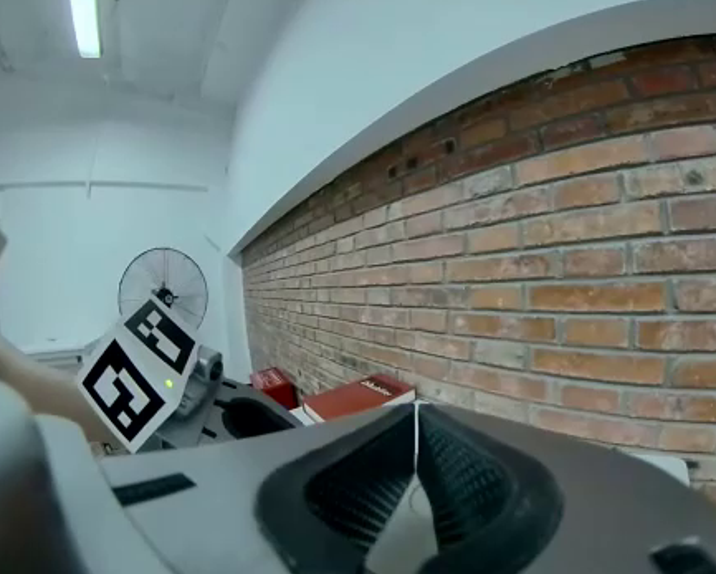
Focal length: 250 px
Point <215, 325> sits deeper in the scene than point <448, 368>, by 73.3 inches.
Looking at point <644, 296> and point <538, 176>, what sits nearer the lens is point <644, 296>.
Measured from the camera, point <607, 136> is 8.8 inches away.
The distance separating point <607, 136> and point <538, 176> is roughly 5.4 inches.
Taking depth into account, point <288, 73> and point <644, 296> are 59.5 inches apart.
